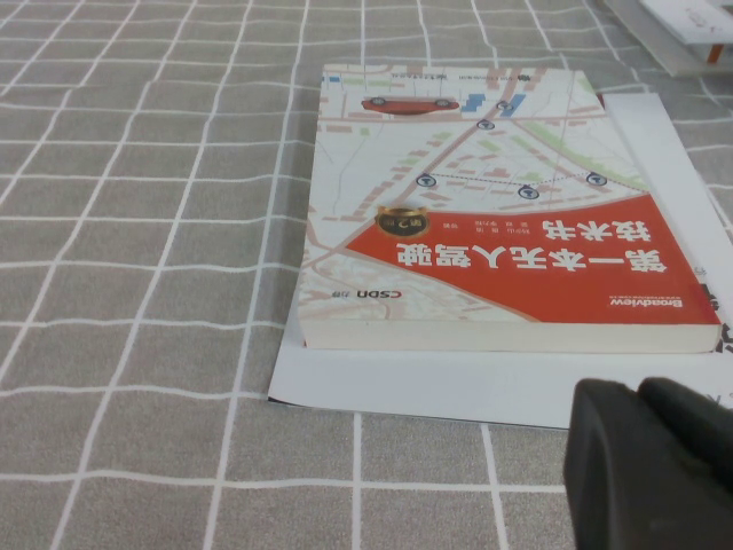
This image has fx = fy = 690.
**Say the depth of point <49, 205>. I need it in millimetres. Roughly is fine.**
About 387 mm.

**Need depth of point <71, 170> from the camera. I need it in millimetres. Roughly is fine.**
The depth is 414 mm.

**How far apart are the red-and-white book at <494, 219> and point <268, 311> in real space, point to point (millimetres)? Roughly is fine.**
Roughly 114 mm in a straight line.

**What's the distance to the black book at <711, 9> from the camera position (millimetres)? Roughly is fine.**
I don't see any black book in this image.

